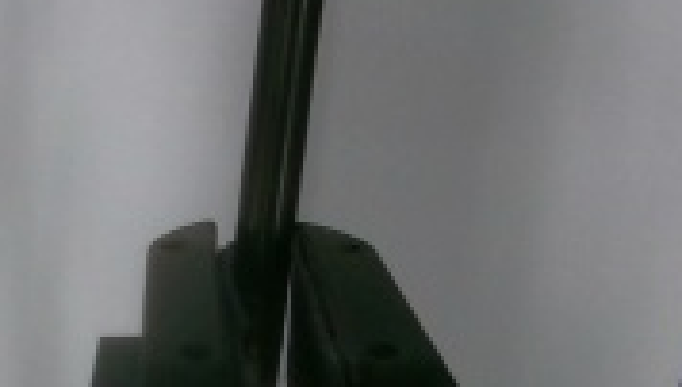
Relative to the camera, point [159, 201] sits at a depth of 15.4 cm.
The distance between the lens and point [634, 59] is 18.5 cm.
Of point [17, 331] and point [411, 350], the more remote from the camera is point [17, 331].
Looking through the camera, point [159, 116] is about 15.6 cm away.
